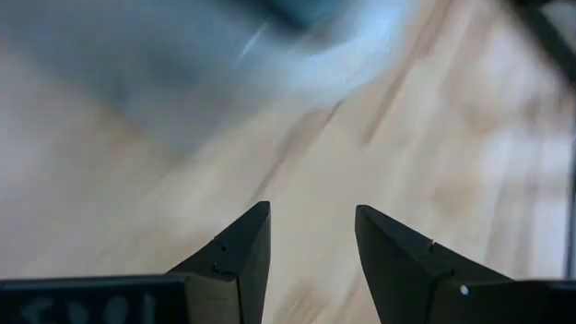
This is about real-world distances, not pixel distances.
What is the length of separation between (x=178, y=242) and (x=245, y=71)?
0.132 meters

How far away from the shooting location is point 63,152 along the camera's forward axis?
0.166 m

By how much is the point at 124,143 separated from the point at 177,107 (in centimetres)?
4.0

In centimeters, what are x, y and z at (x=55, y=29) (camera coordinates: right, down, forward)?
(-13.8, -7.9, 17.8)

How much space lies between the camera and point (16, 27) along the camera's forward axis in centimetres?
16.9

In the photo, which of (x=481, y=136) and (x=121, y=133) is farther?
(x=481, y=136)

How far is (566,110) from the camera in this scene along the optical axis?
0.465 metres

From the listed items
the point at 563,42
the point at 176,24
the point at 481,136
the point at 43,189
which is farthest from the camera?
the point at 563,42

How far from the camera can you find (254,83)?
0.755ft

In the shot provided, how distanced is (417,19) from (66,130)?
0.360 meters

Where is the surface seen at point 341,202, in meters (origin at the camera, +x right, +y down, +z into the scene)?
(0.043, 0.033, 0.240)

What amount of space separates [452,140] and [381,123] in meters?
0.102

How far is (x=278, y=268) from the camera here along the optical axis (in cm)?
20.5

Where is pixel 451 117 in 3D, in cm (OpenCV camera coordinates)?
(18.2, -4.9, 33.1)

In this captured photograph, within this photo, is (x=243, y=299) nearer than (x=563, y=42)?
Yes

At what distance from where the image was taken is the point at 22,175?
156 millimetres

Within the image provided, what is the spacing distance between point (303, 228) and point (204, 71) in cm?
13.4

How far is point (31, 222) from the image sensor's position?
0.153m

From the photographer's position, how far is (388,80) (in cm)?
29.9

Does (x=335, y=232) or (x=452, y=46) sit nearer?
(x=335, y=232)

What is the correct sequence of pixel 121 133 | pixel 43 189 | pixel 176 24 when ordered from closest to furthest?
1. pixel 43 189
2. pixel 121 133
3. pixel 176 24

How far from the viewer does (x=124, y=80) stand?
0.618 ft
